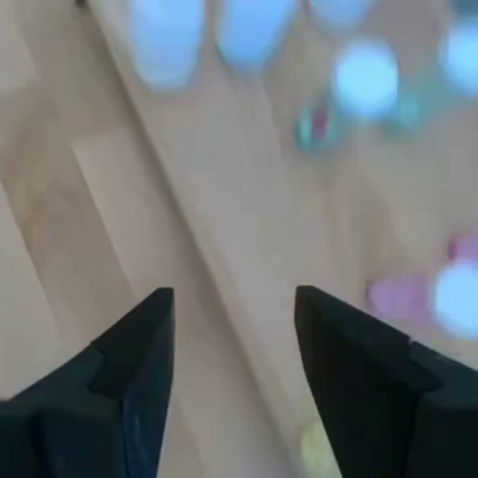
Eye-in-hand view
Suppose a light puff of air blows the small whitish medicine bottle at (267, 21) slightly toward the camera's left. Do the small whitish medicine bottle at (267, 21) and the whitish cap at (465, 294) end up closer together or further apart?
further apart
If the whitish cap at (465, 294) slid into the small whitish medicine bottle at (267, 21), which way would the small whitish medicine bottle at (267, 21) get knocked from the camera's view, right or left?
left
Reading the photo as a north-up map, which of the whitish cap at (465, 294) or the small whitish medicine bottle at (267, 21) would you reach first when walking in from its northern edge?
the small whitish medicine bottle
